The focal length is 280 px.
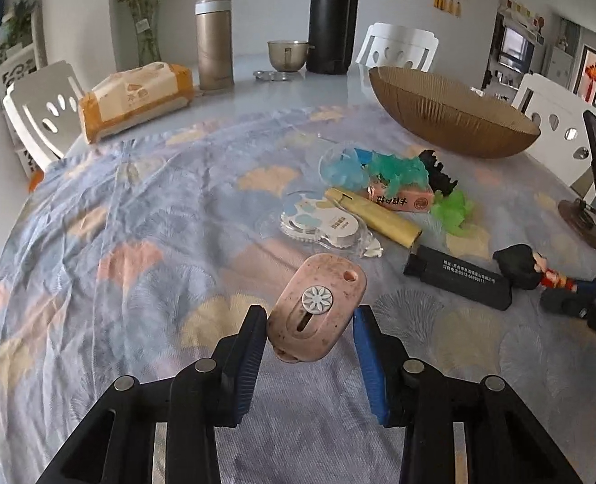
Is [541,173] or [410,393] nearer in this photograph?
[410,393]

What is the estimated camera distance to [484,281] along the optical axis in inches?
6.02

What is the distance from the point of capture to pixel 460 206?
0.20 meters

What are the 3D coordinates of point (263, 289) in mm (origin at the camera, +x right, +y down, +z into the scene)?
(-21, 28, 162)

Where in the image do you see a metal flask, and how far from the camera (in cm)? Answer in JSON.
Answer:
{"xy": [214, 45], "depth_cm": 39.9}

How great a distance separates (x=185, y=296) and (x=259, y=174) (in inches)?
5.40

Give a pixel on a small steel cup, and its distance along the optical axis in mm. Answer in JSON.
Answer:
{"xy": [285, 55], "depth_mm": 559}

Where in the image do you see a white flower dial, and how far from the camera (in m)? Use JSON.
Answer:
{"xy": [316, 306], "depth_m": 0.113}

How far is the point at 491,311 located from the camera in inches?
5.91

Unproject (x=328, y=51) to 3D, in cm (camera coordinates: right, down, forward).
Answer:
(7.0, -46.0, 55.8)

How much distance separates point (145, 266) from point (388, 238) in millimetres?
172

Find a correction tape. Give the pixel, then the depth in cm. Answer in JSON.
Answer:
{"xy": [322, 223], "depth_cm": 18.3}

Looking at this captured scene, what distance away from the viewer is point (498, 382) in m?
0.06

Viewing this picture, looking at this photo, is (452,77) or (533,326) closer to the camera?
(533,326)

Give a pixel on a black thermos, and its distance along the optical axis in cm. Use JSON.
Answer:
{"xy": [331, 10], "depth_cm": 47.7}

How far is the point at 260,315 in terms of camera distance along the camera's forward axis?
0.351ft

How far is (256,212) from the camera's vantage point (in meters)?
0.21

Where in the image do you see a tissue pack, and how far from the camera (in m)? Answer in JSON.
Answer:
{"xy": [136, 97], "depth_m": 0.333}

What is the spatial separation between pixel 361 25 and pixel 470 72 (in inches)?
33.20

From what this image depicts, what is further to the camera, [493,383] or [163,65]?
[163,65]

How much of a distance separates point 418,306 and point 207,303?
125 mm

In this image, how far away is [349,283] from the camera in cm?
12.1

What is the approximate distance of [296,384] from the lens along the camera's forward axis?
0.401ft
